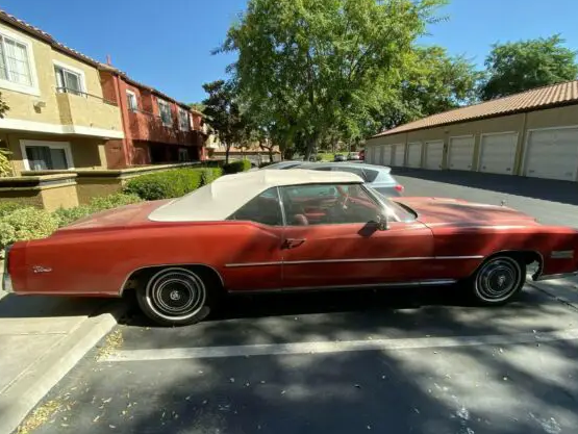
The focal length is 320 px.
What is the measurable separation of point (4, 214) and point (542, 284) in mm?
7795

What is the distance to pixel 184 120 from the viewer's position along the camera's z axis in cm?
2489

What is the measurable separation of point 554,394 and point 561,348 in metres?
0.70

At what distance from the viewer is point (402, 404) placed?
209 cm

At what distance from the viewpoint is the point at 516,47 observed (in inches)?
1278

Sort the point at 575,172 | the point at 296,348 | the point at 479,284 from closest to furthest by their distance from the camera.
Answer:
the point at 296,348 < the point at 479,284 < the point at 575,172

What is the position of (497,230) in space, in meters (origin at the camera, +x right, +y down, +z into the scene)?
(2.01, 0.13, 3.06)

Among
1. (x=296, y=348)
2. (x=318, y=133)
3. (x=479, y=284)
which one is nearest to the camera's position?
(x=296, y=348)

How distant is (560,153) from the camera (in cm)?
1310

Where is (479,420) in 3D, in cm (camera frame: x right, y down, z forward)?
(116, 123, 193)

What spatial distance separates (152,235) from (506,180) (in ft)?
51.4

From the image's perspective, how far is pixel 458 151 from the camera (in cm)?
2004

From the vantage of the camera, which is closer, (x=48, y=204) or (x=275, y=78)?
(x=48, y=204)

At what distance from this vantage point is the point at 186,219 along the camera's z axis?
300 cm

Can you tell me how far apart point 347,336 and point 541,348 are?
1.59 m

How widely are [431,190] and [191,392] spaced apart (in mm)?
11811

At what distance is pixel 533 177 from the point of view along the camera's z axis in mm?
14320

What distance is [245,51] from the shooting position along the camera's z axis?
14.2m

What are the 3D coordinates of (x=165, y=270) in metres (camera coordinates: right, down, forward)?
(-1.09, 0.47, 2.91)

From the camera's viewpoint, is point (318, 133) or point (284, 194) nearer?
point (284, 194)

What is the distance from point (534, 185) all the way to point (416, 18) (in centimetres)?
846

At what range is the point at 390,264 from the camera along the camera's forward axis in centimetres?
301

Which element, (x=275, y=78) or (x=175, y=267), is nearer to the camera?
(x=175, y=267)
